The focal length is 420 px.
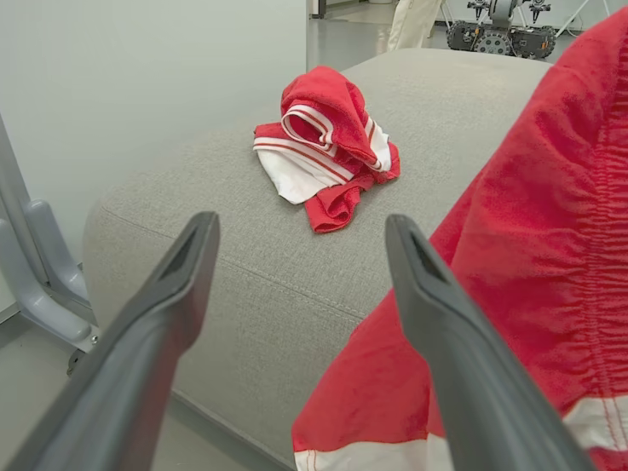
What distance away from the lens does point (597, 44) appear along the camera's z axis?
5.69 inches

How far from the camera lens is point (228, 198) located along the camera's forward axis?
450mm

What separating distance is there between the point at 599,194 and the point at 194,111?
913 mm

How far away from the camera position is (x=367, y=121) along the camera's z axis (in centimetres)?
42.8

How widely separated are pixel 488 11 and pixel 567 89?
2.53 m

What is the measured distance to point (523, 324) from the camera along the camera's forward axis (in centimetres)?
15.8

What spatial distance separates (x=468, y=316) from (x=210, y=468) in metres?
0.58

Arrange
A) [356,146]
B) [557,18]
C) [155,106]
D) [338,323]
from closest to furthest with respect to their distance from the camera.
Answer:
[338,323], [356,146], [155,106], [557,18]

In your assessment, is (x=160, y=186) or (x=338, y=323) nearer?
(x=338, y=323)

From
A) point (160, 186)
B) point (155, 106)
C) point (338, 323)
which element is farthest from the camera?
point (155, 106)

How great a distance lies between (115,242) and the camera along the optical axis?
18.23 inches

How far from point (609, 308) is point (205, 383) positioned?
1.304 feet

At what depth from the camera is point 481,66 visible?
2.957ft

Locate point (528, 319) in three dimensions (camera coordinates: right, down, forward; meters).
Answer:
(0.078, 0.030, 0.157)

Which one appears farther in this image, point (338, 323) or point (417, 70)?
point (417, 70)

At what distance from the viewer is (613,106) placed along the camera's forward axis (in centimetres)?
14.6

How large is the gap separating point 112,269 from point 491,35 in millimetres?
2443

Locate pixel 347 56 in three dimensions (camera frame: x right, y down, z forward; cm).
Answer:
(24.1, -128.7, 291.0)

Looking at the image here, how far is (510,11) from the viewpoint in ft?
7.06

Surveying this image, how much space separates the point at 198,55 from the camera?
89.4 cm

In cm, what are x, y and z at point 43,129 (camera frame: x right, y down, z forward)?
(-43.9, -17.3, 63.5)

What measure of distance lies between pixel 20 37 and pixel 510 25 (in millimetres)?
2406
